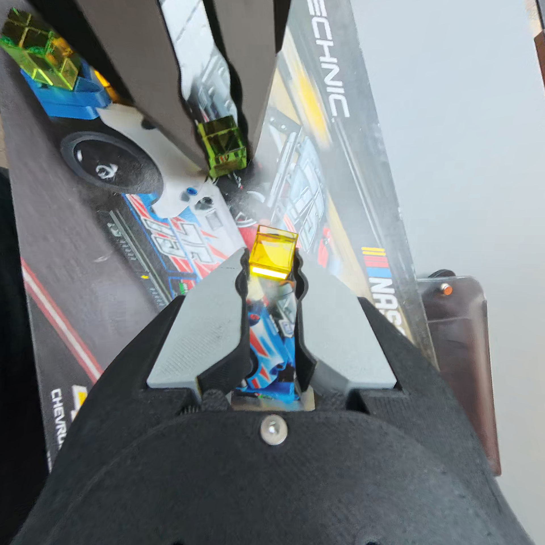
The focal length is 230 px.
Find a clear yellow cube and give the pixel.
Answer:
(272, 255)

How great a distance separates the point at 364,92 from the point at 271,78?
10.0cm

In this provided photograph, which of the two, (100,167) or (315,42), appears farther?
(315,42)

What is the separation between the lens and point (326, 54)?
176mm

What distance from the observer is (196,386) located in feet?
0.20

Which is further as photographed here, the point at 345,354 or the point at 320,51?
the point at 320,51

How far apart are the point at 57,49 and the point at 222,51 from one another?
0.12m

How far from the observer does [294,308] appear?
162mm

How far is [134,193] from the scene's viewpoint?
0.517ft

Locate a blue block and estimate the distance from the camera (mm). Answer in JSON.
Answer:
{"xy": [67, 94], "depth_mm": 155}

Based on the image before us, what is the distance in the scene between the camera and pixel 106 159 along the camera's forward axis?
0.16 m

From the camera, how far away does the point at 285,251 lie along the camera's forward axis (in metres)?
0.13

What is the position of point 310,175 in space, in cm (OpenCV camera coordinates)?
(2.8, -7.2, 17.1)

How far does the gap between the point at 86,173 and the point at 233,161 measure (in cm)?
9.8

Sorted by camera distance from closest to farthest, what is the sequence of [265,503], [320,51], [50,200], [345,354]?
[265,503], [345,354], [50,200], [320,51]

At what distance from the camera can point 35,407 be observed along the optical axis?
15.5cm

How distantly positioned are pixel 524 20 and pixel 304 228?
0.42m

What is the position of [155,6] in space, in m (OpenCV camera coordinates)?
(-0.042, -0.095, 0.081)

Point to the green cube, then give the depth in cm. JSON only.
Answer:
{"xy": [223, 146], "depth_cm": 14.8}

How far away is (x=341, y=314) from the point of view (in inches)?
3.39
